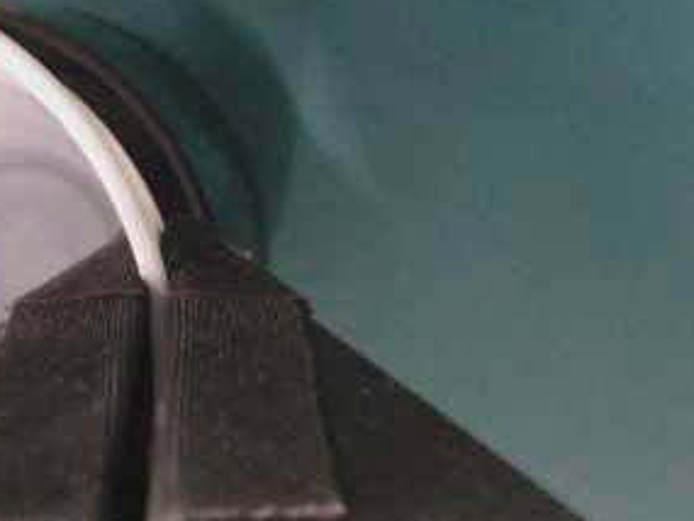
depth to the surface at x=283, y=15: 24.3 centimetres.
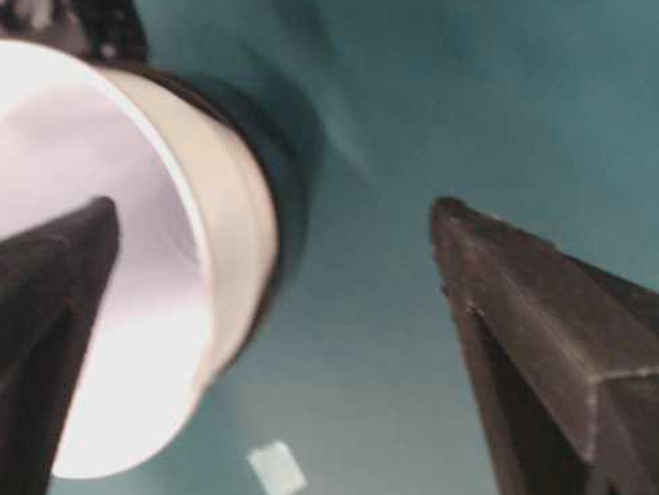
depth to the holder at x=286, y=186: 21.3 centimetres.
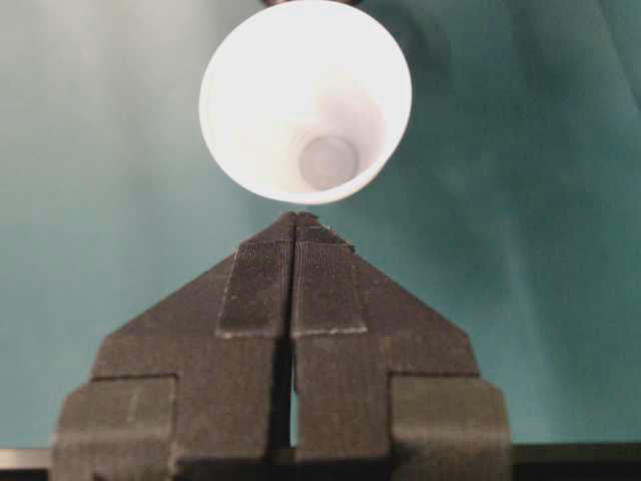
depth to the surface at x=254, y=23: 24.2 centimetres.
